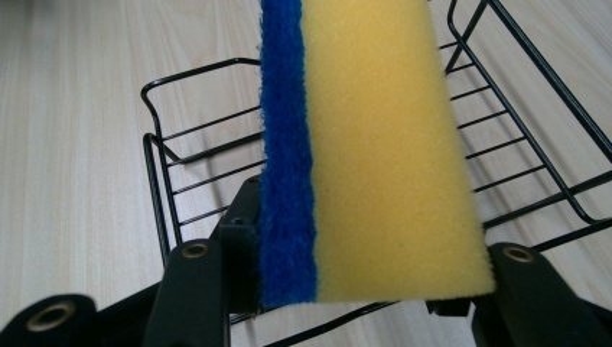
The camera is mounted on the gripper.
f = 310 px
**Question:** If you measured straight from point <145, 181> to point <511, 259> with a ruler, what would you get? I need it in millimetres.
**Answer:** 211

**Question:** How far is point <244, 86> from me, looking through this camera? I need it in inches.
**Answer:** 9.2

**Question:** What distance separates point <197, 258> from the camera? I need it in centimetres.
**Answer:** 6.9

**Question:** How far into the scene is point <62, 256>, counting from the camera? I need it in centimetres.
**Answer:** 19.8

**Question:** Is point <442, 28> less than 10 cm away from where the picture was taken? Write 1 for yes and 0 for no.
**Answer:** 0

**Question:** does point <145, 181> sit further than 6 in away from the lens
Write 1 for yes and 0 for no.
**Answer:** 1

